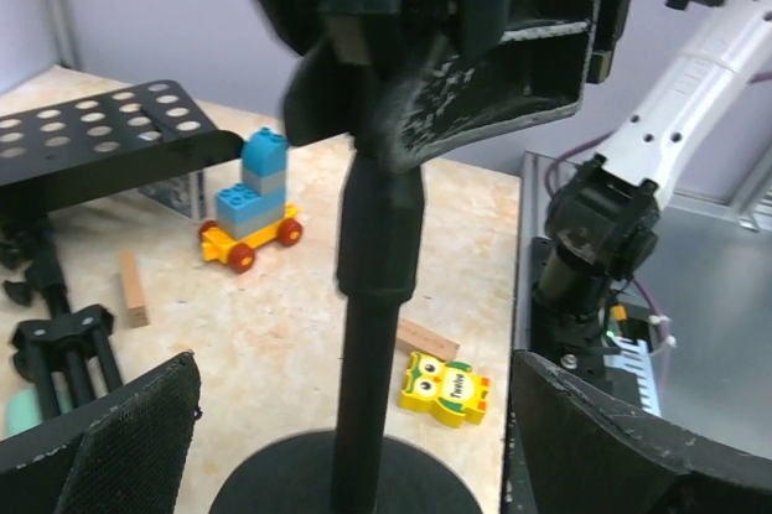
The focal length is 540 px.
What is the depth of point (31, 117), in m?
0.611
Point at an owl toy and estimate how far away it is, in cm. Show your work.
Position in the image: (444, 390)
Endpoints: (404, 382), (486, 401)
Apparent size = √((486 − 404)² + (401 − 382)²) = 84 px
Physical size ≈ 6.8 cm
Depth = focal length × physical size / apparent size = 540 × 6.8 / 84 = 43.7 cm
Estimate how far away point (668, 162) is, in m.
0.416
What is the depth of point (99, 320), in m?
0.392
